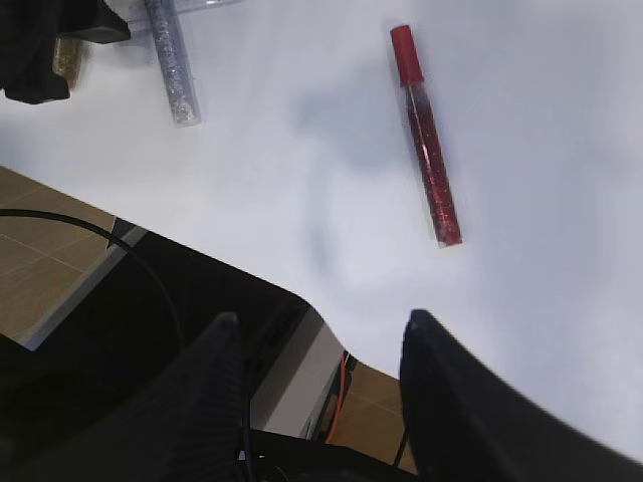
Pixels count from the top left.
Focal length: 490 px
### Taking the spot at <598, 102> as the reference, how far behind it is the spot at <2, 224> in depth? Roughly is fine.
about 105 cm

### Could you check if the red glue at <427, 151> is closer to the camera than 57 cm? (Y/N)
Y

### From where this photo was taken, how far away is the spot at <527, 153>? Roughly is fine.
about 29 cm

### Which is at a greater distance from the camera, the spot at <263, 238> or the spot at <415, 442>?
the spot at <263, 238>

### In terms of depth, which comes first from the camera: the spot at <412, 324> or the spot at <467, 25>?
the spot at <412, 324>

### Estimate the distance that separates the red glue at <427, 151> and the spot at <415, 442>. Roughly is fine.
about 20 cm

